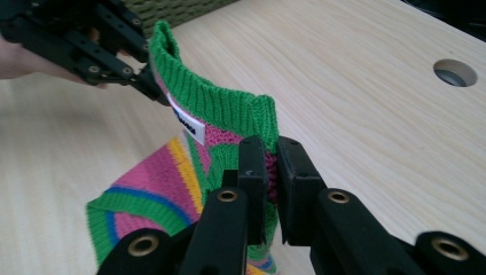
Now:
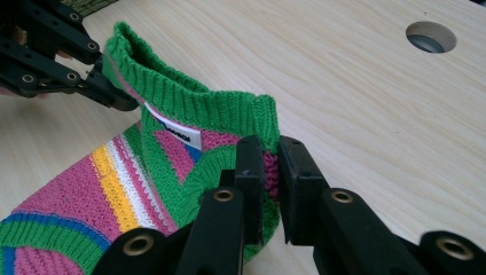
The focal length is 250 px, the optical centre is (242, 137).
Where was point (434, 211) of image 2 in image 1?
[452, 212]
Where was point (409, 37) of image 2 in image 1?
[436, 71]
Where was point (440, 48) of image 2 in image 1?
[463, 83]
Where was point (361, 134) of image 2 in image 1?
[392, 146]
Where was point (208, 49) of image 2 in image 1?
[265, 67]
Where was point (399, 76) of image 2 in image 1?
[426, 102]
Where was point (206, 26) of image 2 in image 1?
[264, 48]
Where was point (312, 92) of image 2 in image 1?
[352, 109]
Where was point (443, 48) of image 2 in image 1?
[465, 83]
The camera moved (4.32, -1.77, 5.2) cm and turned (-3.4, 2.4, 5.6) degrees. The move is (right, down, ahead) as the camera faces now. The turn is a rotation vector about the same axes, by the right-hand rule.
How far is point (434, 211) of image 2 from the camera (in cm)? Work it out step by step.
Same point in image 1: (452, 212)
Lens distortion: small
Corrected for the turn = (452, 212) rotated by (3.4, -2.4, -5.6) degrees = (437, 175)
Parallax in y = 175 - 211 = -36 px
Pixels from centre = 175 - 137 = 38 px
Depth = (focal length * move down - pixels from centre * move ahead) / parallax = (250 * (-1.77) - 38 * 5.2) / (-36) = (-442.5 - 197.6) / (-36) = -640.1 / (-36) = 17.8 cm
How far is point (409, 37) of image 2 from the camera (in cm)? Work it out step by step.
Same point in image 1: (436, 71)
Lens distortion: small
Corrected for the turn = (436, 71) rotated by (3.4, -2.4, -5.6) degrees = (415, 39)
Parallax in x = 415 - 409 = 6 px, too small to triangulate
Depth by eye ≈ 26.4 cm
